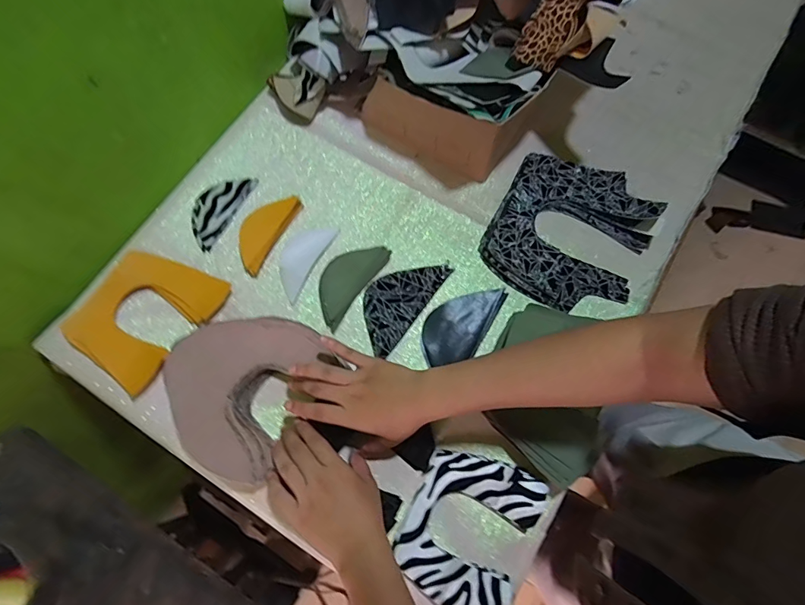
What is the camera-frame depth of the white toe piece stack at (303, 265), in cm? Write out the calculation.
Opposite edges: (337, 229), (290, 304)
True size across the view ≈ 11.2 cm
Apparent size = √((337 - 290)² + (304 - 229)²) = 89 px
Focal length ≈ 430 px
Distance from the camera = focal length · true size / apparent size = 430 · 11.2 / 89 = 54.1 cm
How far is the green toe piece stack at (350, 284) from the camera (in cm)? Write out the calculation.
Opposite edges: (385, 247), (326, 325)
True size across the view ≈ 12.1 cm
Apparent size = √((385 - 326)² + (325 - 247)²) = 98 px
Distance from the camera = focal length · true size / apparent size = 430 · 12.1 / 98 = 53.1 cm
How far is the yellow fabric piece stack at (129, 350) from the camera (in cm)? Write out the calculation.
Opposite edges: (227, 281), (125, 392)
True size across the view ≈ 17.9 cm
Apparent size = √((227 - 125)² + (392 - 281)²) = 151 px
Distance from the camera = focal length · true size / apparent size = 430 · 17.9 / 151 = 51.0 cm
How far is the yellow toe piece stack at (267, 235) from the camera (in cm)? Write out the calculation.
Opposite edges: (296, 196), (246, 272)
True size across the view ≈ 11.6 cm
Apparent size = √((296 - 246)² + (272 - 196)²) = 91 px
Distance from the camera = focal length · true size / apparent size = 430 · 11.6 / 91 = 54.8 cm
